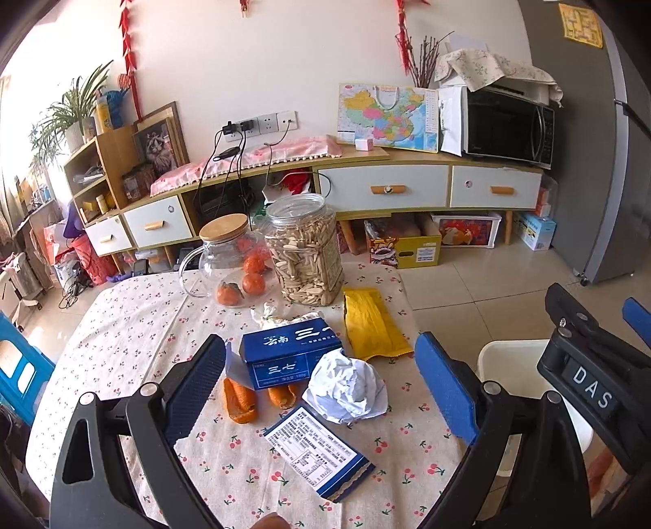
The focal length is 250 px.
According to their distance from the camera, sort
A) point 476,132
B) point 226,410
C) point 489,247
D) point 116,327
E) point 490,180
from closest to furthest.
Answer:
1. point 226,410
2. point 116,327
3. point 476,132
4. point 490,180
5. point 489,247

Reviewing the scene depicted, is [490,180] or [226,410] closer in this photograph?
[226,410]

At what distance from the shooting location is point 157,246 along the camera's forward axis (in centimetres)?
101.1

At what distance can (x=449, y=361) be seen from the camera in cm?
8.3

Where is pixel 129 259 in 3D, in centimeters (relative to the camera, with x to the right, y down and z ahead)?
(-107.0, -5.7, 110.6)

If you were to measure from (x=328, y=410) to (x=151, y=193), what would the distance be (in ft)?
3.690

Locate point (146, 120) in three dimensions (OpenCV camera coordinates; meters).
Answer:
(-0.901, -0.770, 0.887)

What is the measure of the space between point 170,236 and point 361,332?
1.005 meters

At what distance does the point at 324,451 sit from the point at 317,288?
0.760ft

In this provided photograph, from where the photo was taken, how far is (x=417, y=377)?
0.885 feet

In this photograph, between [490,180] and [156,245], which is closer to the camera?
[490,180]

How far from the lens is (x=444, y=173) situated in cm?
78.2

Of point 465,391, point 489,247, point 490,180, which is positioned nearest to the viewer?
point 465,391

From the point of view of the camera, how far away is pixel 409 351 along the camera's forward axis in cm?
29.6

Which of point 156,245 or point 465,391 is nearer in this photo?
point 465,391

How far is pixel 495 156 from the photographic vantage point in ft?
2.213

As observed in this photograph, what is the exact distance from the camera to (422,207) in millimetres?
870

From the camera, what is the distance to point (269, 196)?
3.041 feet

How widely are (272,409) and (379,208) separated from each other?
783 millimetres

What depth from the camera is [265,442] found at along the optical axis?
0.731 ft

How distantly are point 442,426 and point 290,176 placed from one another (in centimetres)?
91.3

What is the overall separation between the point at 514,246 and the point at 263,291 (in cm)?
117.1

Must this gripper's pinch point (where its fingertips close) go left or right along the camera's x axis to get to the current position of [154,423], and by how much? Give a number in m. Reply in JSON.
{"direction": "left", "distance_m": 0.048}

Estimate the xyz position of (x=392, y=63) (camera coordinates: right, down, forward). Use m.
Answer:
(0.299, -0.853, 0.745)

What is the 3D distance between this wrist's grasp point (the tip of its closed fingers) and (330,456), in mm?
154

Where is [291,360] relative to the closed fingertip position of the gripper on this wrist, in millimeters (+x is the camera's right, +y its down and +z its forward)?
(-31, 63, 125)

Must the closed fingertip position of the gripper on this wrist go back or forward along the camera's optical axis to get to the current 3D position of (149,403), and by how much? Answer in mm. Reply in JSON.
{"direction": "back", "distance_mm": 73}
